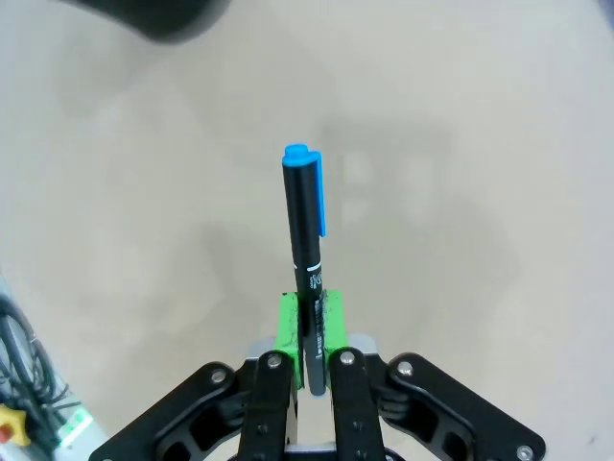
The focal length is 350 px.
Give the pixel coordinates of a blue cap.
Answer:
(305, 226)

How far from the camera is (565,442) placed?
17.7 cm
